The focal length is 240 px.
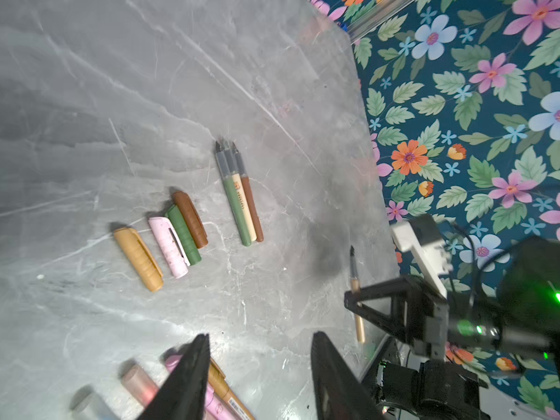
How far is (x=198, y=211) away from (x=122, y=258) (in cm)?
8.3

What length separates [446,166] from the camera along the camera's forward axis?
0.636 meters

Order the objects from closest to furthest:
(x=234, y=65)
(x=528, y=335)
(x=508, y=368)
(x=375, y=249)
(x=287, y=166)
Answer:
(x=528, y=335)
(x=234, y=65)
(x=287, y=166)
(x=375, y=249)
(x=508, y=368)

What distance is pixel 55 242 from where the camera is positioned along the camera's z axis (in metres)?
0.160

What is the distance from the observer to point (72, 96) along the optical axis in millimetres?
180

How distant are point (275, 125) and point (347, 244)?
0.261m

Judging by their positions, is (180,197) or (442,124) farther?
(442,124)

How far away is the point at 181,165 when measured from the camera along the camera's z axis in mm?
242

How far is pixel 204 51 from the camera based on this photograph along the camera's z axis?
0.289m

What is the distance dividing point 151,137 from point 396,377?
0.546 metres

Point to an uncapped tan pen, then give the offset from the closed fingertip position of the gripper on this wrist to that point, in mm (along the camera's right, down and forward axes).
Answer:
[352,268], offset (122, 36, 289)

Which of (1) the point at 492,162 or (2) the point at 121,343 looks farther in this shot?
(1) the point at 492,162

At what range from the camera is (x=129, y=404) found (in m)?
0.178

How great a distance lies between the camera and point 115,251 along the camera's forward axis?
0.187m

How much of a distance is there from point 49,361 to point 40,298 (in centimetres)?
4.1

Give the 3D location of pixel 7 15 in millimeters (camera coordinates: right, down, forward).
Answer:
(-201, -135, 159)

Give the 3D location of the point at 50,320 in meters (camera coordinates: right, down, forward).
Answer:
(-0.162, 0.073, 0.151)

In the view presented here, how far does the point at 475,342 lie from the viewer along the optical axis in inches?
10.61
